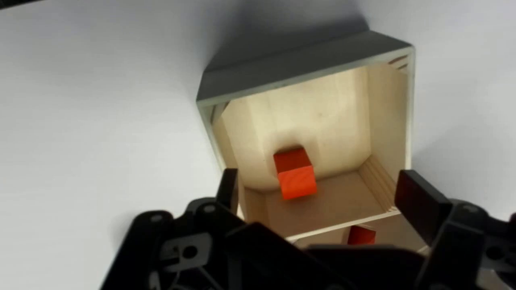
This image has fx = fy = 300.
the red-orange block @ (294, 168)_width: 3 cm
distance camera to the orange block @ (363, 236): 27 cm
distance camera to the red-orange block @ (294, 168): 25 cm
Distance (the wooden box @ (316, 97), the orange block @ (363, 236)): 14 cm
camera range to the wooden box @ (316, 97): 24 cm
